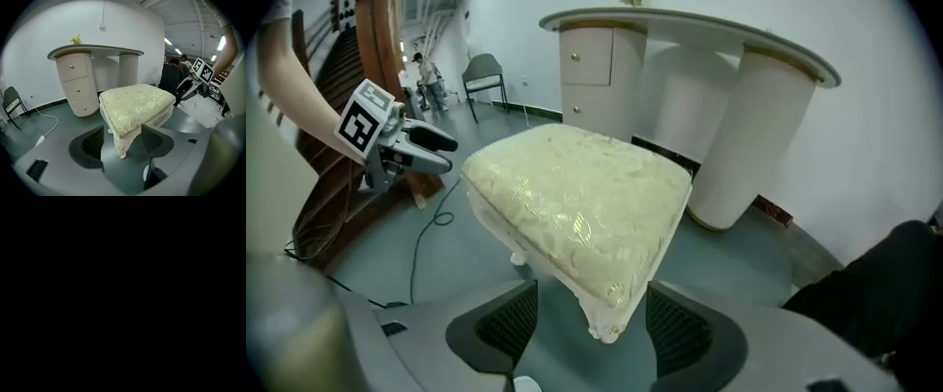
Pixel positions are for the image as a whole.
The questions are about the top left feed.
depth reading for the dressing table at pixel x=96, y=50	17.1 in
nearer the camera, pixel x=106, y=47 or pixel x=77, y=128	pixel x=106, y=47
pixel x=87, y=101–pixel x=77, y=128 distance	12.6 in
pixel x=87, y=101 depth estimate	22.2 in
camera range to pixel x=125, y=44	34.7 in
